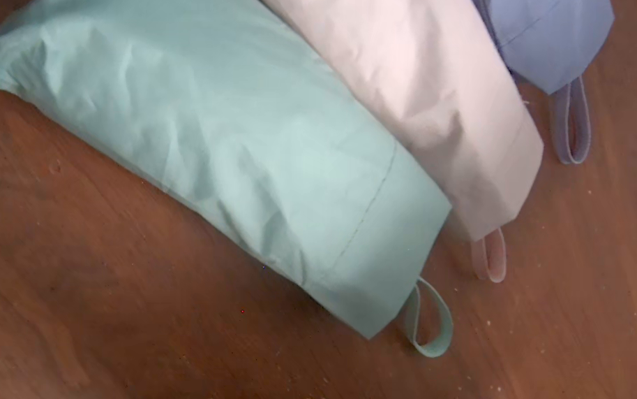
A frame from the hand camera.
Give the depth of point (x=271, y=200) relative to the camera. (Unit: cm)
I'd say 16.4 cm.
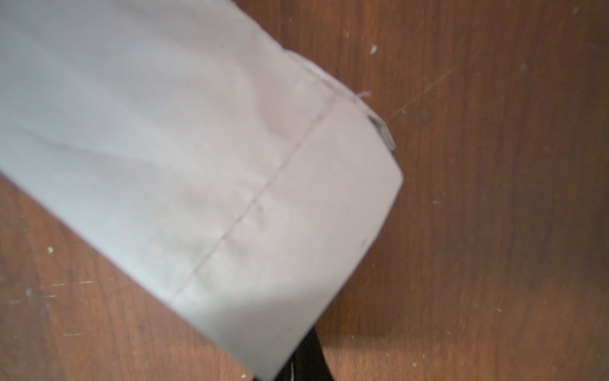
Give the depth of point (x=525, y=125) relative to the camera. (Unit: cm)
I'd say 8.0 cm.
